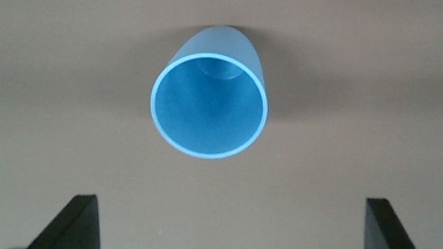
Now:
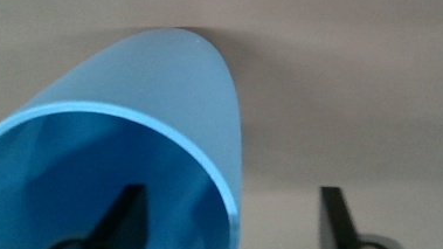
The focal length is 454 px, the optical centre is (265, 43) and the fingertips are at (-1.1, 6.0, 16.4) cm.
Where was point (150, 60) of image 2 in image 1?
[223, 41]
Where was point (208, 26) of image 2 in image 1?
[246, 25]
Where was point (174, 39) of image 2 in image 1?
[229, 32]
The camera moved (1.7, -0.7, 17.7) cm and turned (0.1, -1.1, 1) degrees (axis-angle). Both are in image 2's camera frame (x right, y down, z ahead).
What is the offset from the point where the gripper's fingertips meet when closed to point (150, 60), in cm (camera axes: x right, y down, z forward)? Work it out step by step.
In image 1: (223, 41)
Lens distortion: small
Corrected for the turn = (223, 41) rotated by (-0.1, 1.1, -1) degrees = (232, 42)
Disparity in x = 232 - 150 = 82 px
Pixels from centre = 232 - 265 = -33 px
Depth = (focal length · move right - pixels from centre · move ahead) / disparity = (454 · 1.7 - (-33) · 17.7) / 82 = (771.8 - (-584.1)) / 82 = 1355.9 / 82 = 16.5 cm
Right of the camera = (x - centre x) · depth / focal length = (150 - 265) · 16.5 / 454 = -4.2 cm
Down from the camera = (y - centre y) · depth / focal length = (60 - 43) · 16.5 / 454 = 0.6 cm
From the fingertips = (right, down, depth) - fingertips = (-4.2, 0.6, 16.5) - (-1.1, 6.0, 16.4) = (-3.1, -5.4, 0.1) cm
Between the fingers? no
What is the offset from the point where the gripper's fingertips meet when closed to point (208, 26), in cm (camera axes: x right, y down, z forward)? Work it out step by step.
In image 1: (246, 25)
Lens distortion: small
Corrected for the turn = (246, 25) rotated by (-0.1, 1.1, -1) degrees = (254, 26)
Disparity in x = 254 - 208 = 46 px
Pixels from centre = 254 - 265 = -11 px
Depth = (focal length · move right - pixels from centre · move ahead) / disparity = (454 · 1.7 - (-11) · 17.7) / 46 = (771.8 - (-194.7)) / 46 = 966.5 / 46 = 21.0 cm
Right of the camera = (x - centre x) · depth / focal length = (208 - 265) · 21.0 / 454 = -2.6 cm
Down from the camera = (y - centre y) · depth / focal length = (26 - 43) · 21.0 / 454 = -0.8 cm
From the fingertips = (right, down, depth) - fingertips = (-2.6, -0.8, 21.0) - (-1.1, 6.0, 16.4) = (-1.5, -6.8, 4.6) cm
Between the fingers? no
